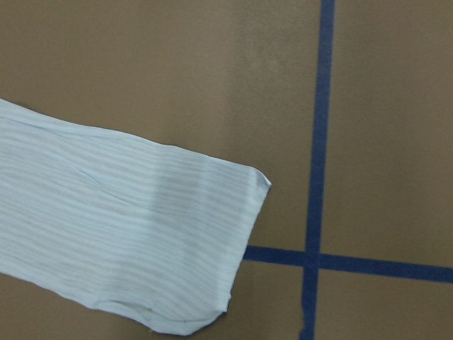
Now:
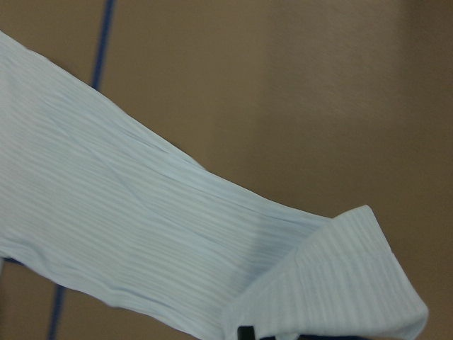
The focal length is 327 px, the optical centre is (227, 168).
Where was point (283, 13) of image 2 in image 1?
out of view
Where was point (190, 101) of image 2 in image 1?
out of view
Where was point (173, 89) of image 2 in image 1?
out of view
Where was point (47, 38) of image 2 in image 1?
out of view
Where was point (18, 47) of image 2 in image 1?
out of view
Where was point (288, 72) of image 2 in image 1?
out of view
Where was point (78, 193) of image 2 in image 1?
out of view
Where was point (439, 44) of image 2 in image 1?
out of view
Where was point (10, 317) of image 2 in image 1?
out of view
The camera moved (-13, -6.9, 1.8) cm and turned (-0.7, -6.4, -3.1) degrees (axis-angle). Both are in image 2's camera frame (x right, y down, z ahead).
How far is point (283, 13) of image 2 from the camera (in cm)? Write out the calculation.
Match in image 1: out of view, so can't triangulate
Depth by eye ≈ 25.4 cm
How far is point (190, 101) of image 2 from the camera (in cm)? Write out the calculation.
Match in image 1: out of view, so can't triangulate
Depth by eye ≈ 26.1 cm
